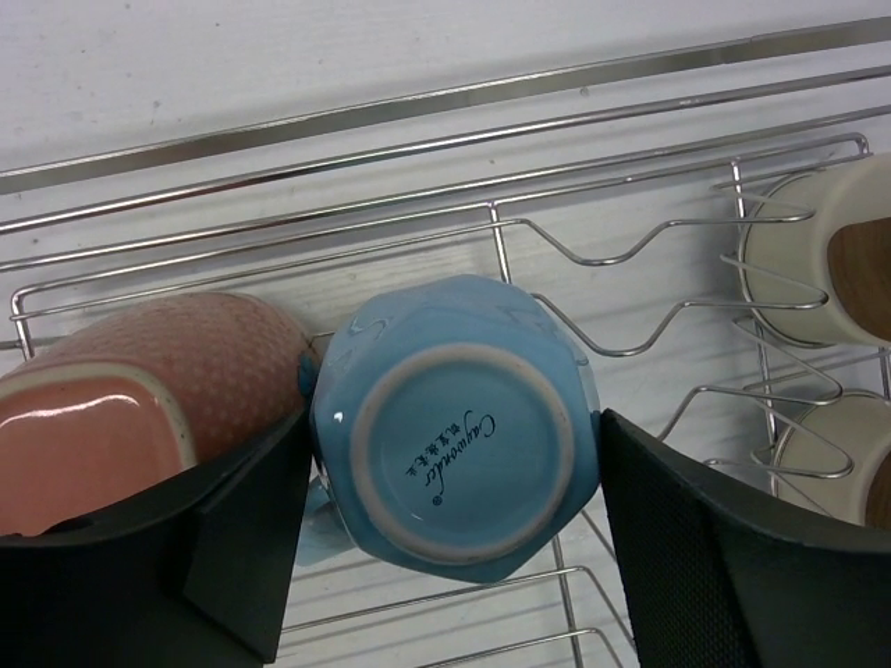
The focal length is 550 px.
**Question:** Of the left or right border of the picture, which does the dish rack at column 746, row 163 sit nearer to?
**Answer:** right

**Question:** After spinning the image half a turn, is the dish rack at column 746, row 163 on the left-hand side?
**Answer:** yes

